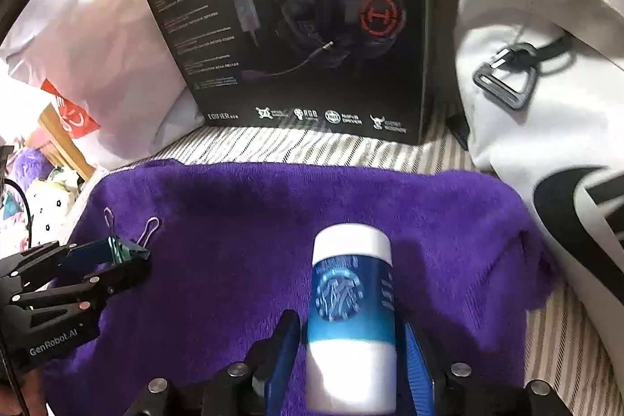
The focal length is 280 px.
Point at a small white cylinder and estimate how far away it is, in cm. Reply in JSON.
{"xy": [352, 313], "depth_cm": 9.6}
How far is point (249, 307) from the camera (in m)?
0.138
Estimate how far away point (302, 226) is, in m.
0.152
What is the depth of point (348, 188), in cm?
13.3
